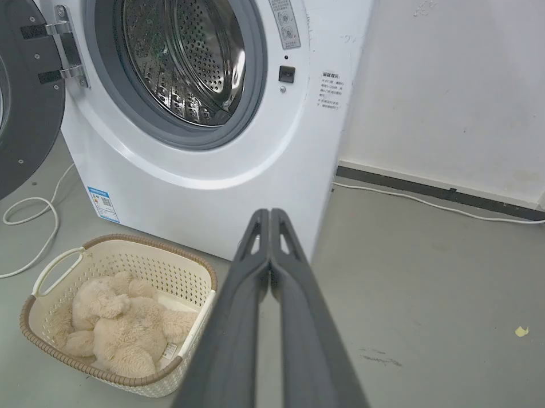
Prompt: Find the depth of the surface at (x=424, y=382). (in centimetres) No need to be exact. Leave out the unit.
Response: 55

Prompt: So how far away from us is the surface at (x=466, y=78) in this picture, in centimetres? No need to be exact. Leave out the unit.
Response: 77

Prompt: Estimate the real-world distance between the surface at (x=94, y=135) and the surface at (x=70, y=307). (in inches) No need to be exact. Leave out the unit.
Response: 14

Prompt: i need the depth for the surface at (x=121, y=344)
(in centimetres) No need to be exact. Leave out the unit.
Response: 46

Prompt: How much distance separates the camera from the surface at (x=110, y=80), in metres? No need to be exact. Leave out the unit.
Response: 0.51

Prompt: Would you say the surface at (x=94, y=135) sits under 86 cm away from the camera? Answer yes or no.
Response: yes

